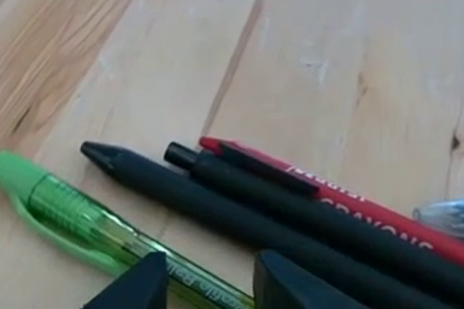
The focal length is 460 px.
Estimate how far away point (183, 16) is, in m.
0.157
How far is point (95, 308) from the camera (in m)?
0.075
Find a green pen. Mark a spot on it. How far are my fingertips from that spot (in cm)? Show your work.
Where the fingertips would meet: at (213, 275), depth: about 11.0 cm
Green pen: at (85, 223), depth: about 11.6 cm
Ahead = object depth - fingertip depth = 11.6 - 11.0 = 0.6 cm
Right of the fingertips: about -3.2 cm
Down from the fingertips: about -1.2 cm
Straight-line distance = sqrt(ahead^2 + right^2 + down^2) = sqrt(0.6^2 + (-3.2)^2 + (-1.2)^2) = 3.5 cm
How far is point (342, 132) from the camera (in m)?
0.136
